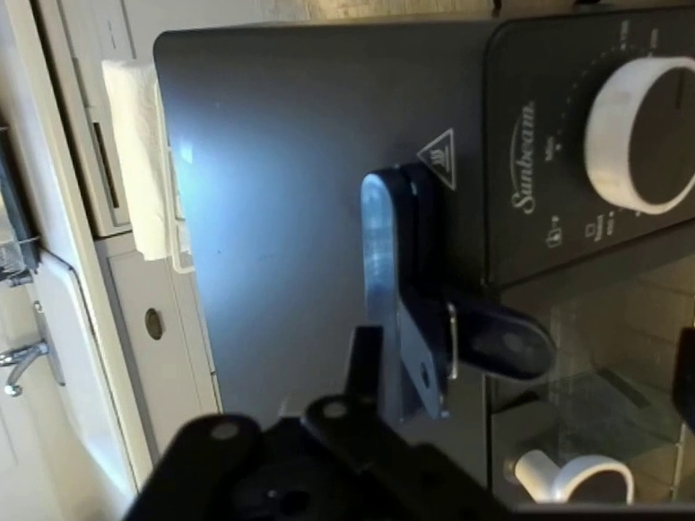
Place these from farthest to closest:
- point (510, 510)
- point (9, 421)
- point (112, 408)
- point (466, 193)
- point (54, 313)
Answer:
point (9, 421)
point (54, 313)
point (112, 408)
point (466, 193)
point (510, 510)

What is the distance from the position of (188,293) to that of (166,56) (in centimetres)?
121.4

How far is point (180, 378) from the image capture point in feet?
4.90

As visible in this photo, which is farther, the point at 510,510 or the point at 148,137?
the point at 148,137

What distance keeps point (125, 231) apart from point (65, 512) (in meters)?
1.03

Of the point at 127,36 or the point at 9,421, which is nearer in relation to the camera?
the point at 127,36

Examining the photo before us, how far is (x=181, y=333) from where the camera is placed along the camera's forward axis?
4.843 feet

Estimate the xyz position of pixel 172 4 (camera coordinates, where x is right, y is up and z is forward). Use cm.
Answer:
(-33.4, 49.5, 132.6)

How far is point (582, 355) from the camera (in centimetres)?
20.8

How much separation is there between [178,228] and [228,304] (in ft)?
0.62

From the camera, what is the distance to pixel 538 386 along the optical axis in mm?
194

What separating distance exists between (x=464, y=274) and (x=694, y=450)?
17.6cm

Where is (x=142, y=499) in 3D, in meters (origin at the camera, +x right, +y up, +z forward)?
(-0.029, -0.034, 0.097)

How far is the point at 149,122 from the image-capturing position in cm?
44.3

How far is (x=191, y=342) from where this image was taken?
1.49m

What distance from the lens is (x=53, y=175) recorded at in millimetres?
1282

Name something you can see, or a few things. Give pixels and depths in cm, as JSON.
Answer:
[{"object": "clipper", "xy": [499, 338], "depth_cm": 16.2}]

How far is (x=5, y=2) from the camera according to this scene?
1188mm
